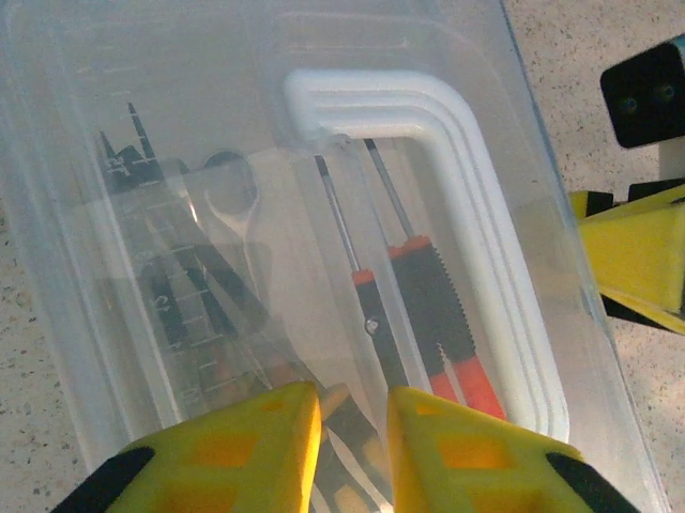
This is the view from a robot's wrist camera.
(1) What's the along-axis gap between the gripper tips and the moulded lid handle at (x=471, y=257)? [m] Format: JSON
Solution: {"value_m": 0.040}
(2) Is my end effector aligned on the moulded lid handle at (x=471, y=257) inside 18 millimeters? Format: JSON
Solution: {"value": false}
